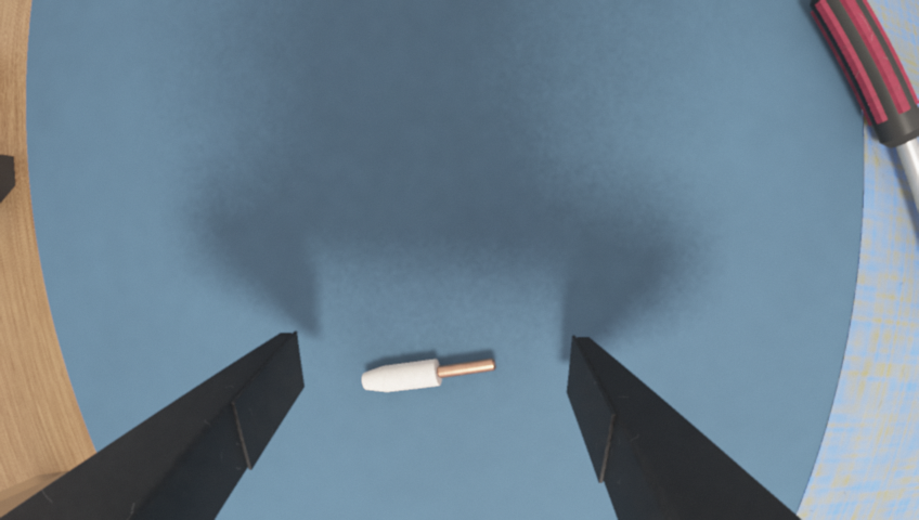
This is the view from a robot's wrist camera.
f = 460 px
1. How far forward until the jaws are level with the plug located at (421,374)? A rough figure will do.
About 1 cm.
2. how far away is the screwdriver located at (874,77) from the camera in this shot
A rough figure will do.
About 10 cm.
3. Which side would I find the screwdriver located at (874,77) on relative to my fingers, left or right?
Right.
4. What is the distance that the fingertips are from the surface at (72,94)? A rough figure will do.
About 23 cm.
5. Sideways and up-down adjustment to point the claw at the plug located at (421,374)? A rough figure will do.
Left 0 cm, down 1 cm.
